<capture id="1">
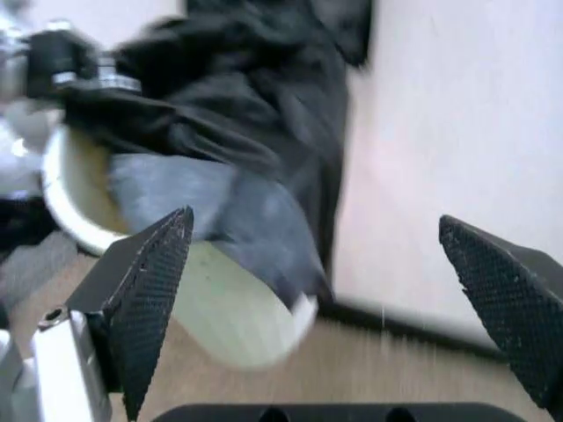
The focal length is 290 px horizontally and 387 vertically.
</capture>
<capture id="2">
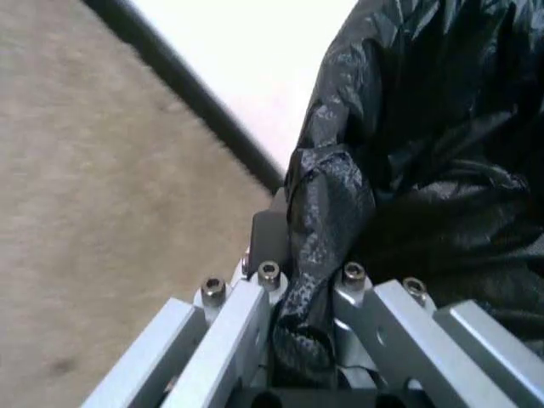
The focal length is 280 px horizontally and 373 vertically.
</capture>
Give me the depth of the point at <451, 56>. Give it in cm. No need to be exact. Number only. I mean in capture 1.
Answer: 40
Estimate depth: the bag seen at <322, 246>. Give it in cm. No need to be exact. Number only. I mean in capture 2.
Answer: 10
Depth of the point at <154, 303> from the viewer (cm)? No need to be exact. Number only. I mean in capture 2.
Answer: 36
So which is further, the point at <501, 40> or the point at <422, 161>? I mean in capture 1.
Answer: point at <422, 161>
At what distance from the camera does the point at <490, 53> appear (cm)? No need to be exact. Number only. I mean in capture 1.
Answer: 39
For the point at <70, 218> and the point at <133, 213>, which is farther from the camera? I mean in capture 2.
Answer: point at <133, 213>
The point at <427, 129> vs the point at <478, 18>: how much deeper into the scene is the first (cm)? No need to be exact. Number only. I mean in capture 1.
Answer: 7
